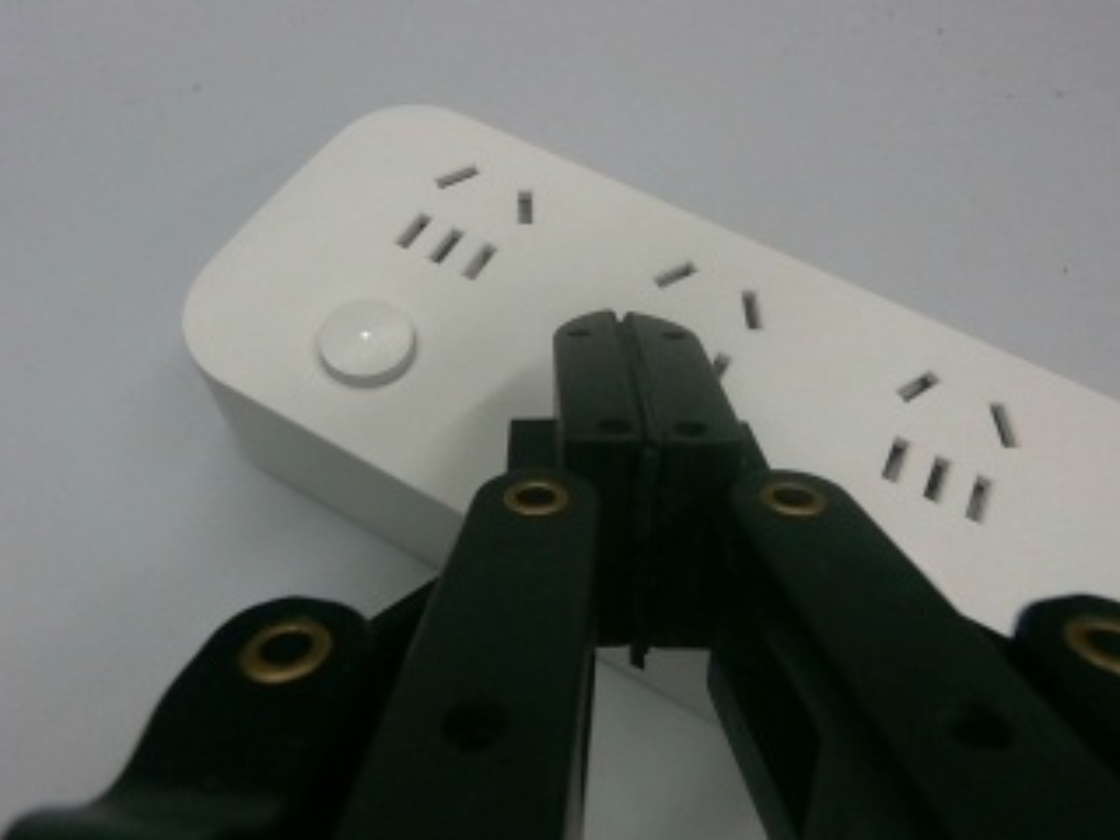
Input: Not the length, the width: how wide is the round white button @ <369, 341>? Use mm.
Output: approximately 15 mm
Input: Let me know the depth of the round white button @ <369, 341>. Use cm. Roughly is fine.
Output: approximately 12 cm
